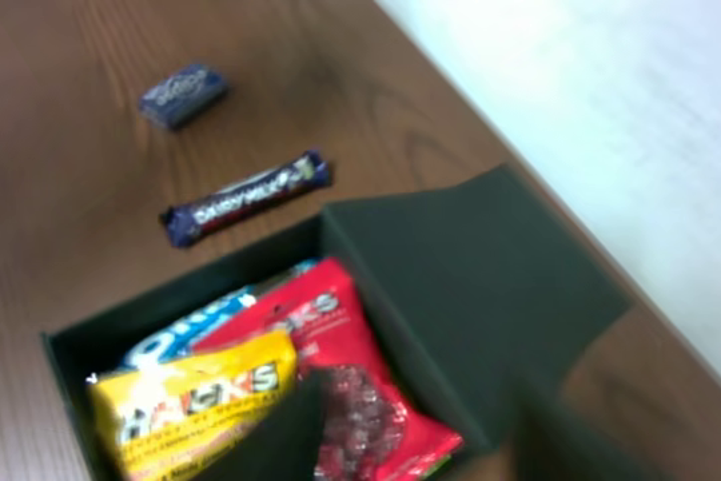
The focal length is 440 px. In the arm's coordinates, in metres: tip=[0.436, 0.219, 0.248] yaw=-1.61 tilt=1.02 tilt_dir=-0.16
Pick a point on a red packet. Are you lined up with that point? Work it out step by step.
Red packet: pixel (385, 442)
Going straight down, the gripper lands: below the picture
Offset right in the picture ~ 0.024 m
Offset up in the picture ~ 0.019 m
Picture right, in the arm's axes = (cos(yaw), sin(yaw)) = (cos(-1.61), sin(-1.61)) = (-0.039, -0.999)
Picture up, in the arm's axes = (-sin(yaw), cos(yaw)) = (0.999, -0.039)
Move = offset right * picture right + offset up * picture up = 0.024 * (-0.039, -0.999) + 0.019 * (0.999, -0.039) = (0.018, -0.025) m
Goal = tip + move = (0.436, 0.219) + (0.018, -0.025) = (0.454, 0.194) m
Distance to move = sqrt(0.018**2 + (-0.025)**2) = 0.031 m
Lined up (within 0.02 m)? 0.031 >= 0.02, so no
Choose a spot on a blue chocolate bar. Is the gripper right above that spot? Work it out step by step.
Blue chocolate bar: pixel (187, 92)
Going straight down, the gripper lands: below the picture
Offset right in the picture ~ -0.182 m
Offset up in the picture ~ 0.324 m
Picture right, in the arm's axes = (cos(yaw), sin(yaw)) = (cos(-1.61), sin(-1.61)) = (-0.039, -0.999)
Picture up, in the arm's axes = (-sin(yaw), cos(yaw)) = (0.999, -0.039)
Move = offset right * picture right + offset up * picture up = -0.182 * (-0.039, -0.999) + 0.324 * (0.999, -0.039) = (0.331, 0.169) m
Goal = tip + move = (0.436, 0.219) + (0.331, 0.169) = (0.767, 0.388) m
Distance to move = sqrt(0.331**2 + 0.169**2) = 0.372 m
Lined up (within 0.02 m)? 0.372 >= 0.02, so no
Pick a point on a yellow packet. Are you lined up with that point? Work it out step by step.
Yellow packet: pixel (178, 408)
Going straight down, the gripper lands: below the picture
Offset right in the picture ~ -0.097 m
Offset up in the picture ~ 0.029 m
Picture right, in the arm's axes = (cos(yaw), sin(yaw)) = (cos(-1.61), sin(-1.61)) = (-0.039, -0.999)
Picture up, in the arm's axes = (-sin(yaw), cos(yaw)) = (0.999, -0.039)
Move = offset right * picture right + offset up * picture up = -0.097 * (-0.039, -0.999) + 0.029 * (0.999, -0.039) = (0.033, 0.096) m
Goal = tip + move = (0.436, 0.219) + (0.033, 0.096) = (0.469, 0.315) m
Distance to move = sqrt(0.033**2 + 0.096**2) = 0.102 m
Lined up (within 0.02 m)? 0.102 >= 0.02, so no
